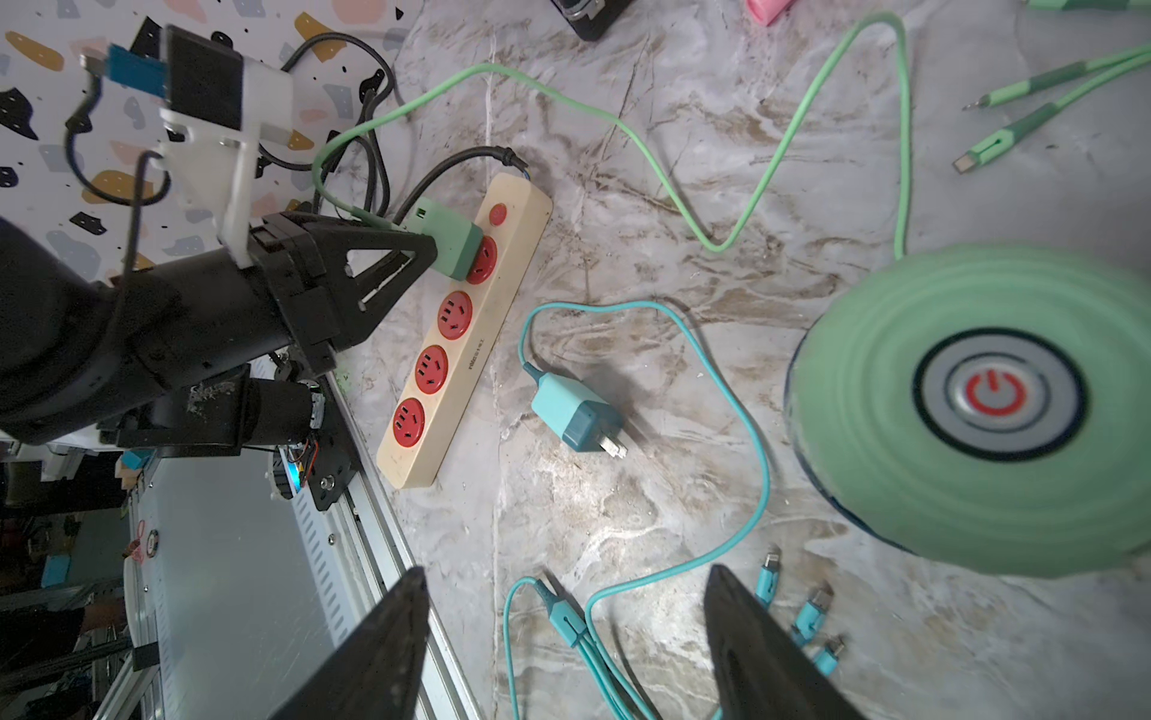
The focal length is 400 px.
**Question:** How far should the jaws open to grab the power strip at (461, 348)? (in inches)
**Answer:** 1.9 inches.

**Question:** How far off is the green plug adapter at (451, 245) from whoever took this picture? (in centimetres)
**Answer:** 29.2 centimetres.

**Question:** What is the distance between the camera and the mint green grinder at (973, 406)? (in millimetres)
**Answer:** 94 millimetres.

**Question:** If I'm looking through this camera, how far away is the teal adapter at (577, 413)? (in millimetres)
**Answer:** 231 millimetres.

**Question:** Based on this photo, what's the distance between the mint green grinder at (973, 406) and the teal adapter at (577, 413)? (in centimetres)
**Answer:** 16.4 centimetres.

